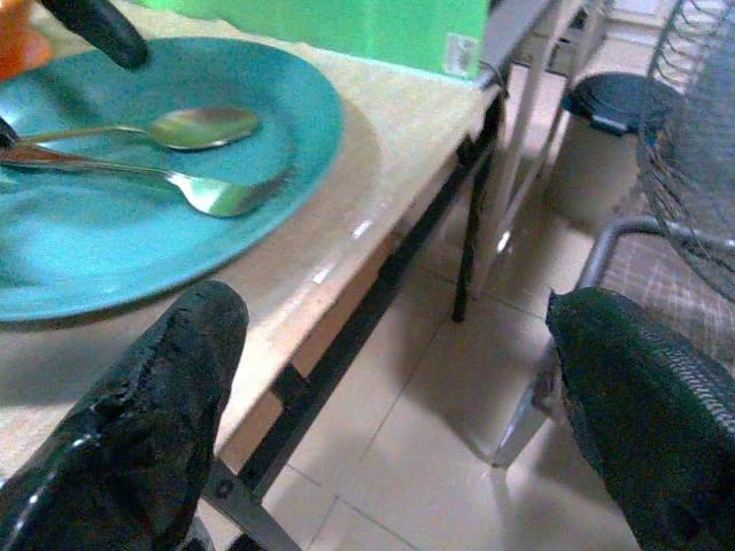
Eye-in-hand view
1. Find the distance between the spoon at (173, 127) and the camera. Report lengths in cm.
26.7 cm
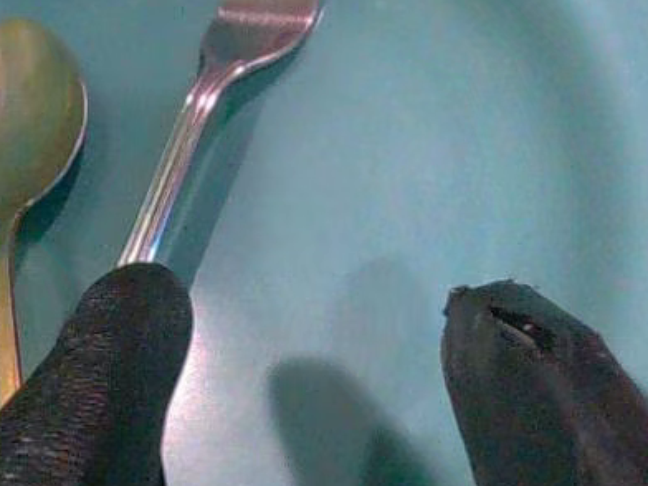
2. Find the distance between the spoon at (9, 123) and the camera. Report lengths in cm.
14.4 cm
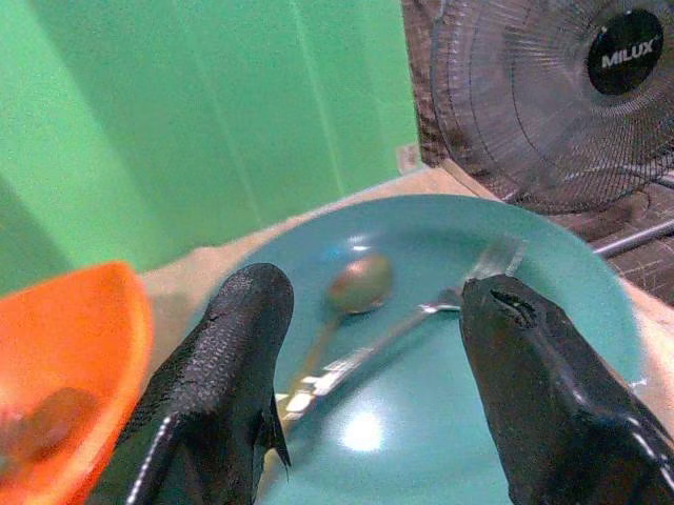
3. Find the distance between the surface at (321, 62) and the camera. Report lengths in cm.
33.3 cm
